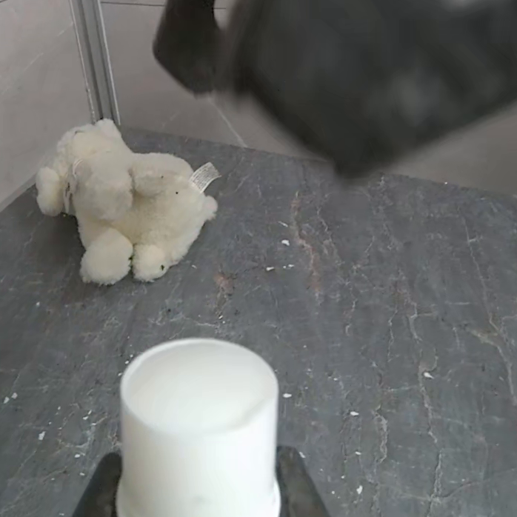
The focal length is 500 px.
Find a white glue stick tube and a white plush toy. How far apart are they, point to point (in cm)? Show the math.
White glue stick tube: pixel (199, 499), depth ≈ 6.4 cm
White plush toy: pixel (135, 200), depth ≈ 52.7 cm
Difference in the image plane ≈ 8.0 cm
Depth difference = 52.7 − 6.4 = 46.3 cm
Straight-line distance = √(difference in the image plane² + depth difference²) = √(8.0² + 46.3²) = 47.0 cm
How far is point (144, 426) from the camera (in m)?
0.06
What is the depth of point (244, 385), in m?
0.07
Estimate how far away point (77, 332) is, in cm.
50.6
